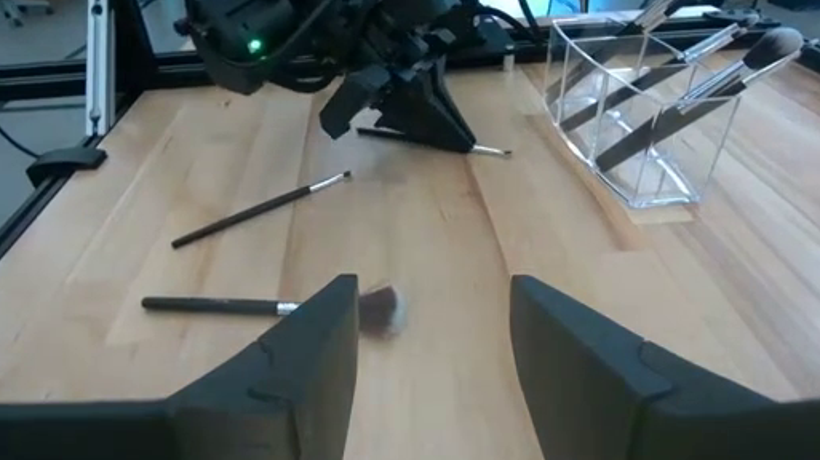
<question>To crop the makeup brush @ (x=382, y=302) out of the photo while keeping the dark stick @ (x=290, y=197), which edge should you trim from: bottom or top?</question>
<answer>bottom</answer>
<question>If the robot kept only the left half of the image, would the part of the holder @ (x=670, y=176) still be visible?</question>
<answer>no</answer>
